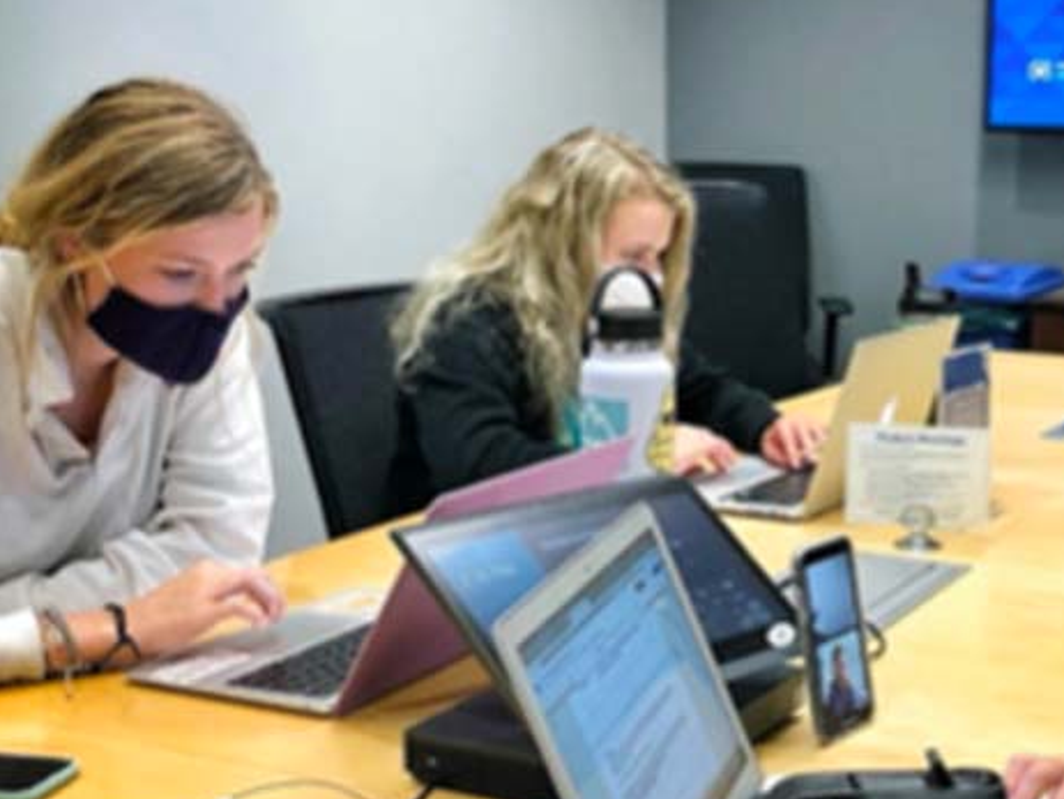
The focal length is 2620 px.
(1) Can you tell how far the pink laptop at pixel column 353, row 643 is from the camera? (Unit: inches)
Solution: 69.9
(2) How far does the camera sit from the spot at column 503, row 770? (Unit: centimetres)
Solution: 149.4
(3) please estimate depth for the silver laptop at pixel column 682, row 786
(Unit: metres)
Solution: 1.332
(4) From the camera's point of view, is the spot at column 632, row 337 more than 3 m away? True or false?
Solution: False
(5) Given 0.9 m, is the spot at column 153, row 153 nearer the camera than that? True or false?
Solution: False
